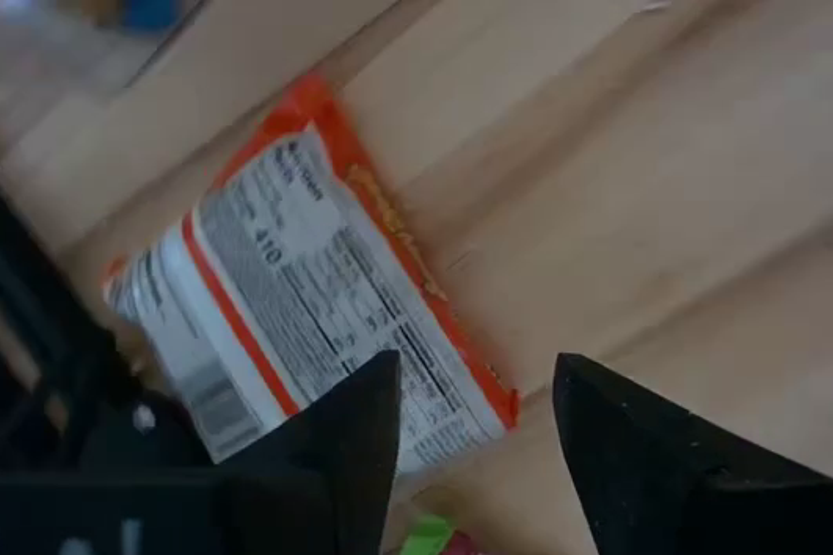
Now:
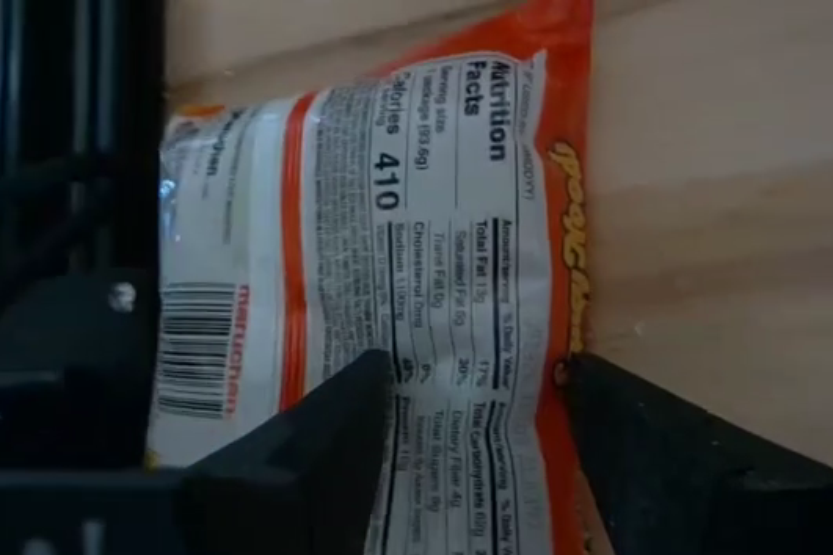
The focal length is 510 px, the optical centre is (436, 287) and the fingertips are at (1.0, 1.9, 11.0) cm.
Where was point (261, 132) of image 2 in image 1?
[172, 258]
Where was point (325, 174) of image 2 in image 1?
[229, 261]
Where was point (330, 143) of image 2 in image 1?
[221, 241]
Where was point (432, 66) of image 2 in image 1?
[251, 164]
